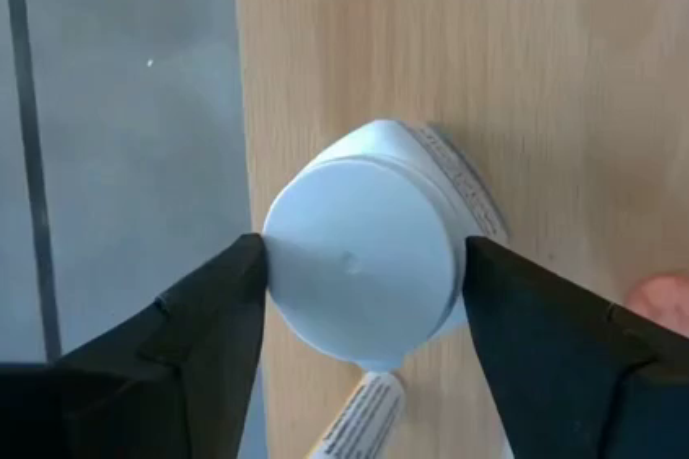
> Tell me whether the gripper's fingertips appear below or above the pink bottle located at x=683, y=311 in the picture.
above
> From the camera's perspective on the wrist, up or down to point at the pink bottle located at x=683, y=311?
down
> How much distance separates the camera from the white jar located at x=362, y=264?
3.8in
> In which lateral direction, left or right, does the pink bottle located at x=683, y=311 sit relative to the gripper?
right
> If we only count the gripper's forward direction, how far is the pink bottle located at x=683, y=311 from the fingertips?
1.0in
